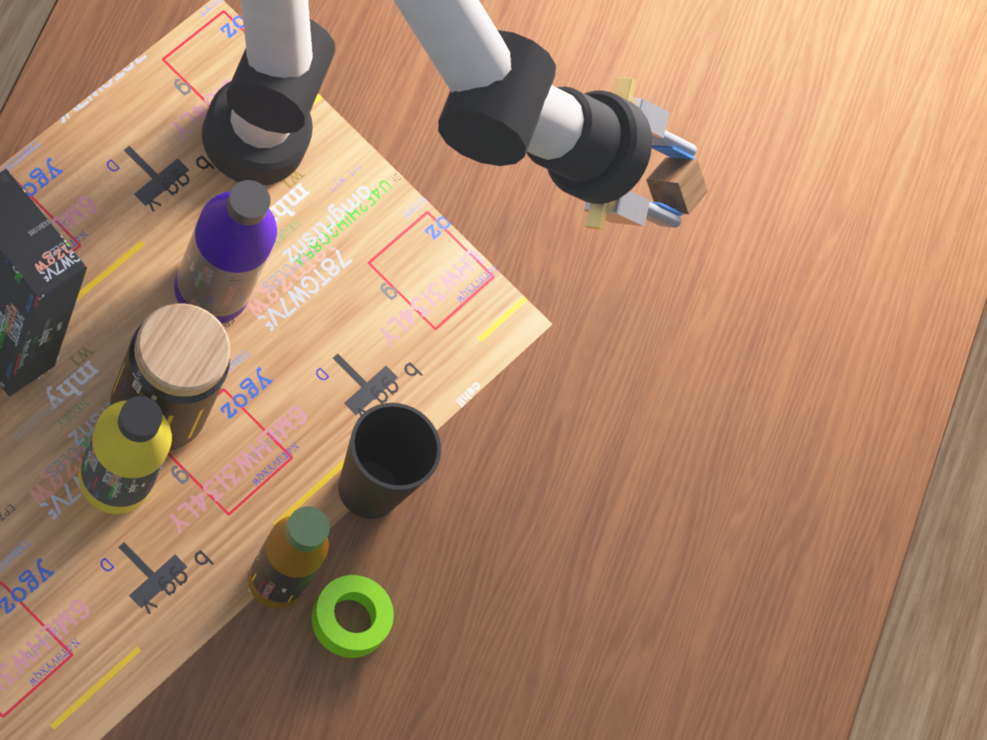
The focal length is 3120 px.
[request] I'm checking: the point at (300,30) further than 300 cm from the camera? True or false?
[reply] False
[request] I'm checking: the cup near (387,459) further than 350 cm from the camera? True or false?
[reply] False
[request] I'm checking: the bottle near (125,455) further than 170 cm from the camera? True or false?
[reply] True
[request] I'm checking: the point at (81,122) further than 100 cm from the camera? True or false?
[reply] True
